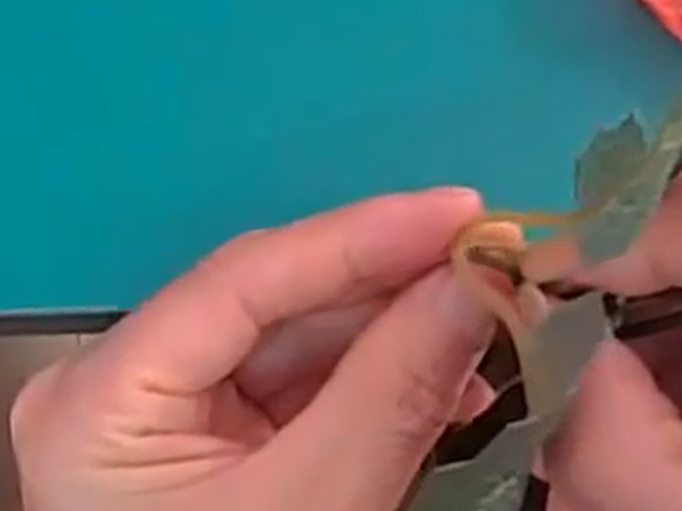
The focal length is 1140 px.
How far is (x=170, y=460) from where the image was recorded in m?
0.192

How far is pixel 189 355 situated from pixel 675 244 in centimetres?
7.8

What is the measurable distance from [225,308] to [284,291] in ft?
0.033

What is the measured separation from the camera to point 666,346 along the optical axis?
0.201 meters

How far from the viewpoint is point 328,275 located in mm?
192

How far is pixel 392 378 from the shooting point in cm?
19.4

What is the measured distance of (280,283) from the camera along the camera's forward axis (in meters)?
0.191

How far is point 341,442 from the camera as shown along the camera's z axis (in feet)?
0.632

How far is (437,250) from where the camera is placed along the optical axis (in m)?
0.195

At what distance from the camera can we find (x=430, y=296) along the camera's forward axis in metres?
0.196

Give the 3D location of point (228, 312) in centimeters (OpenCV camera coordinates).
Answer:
(-1.9, 0.9, 19.0)

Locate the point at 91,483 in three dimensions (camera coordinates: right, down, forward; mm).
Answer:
(-41, 37, 190)

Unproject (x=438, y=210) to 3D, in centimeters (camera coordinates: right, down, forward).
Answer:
(1.6, -0.8, 19.5)

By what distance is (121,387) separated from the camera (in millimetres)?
186
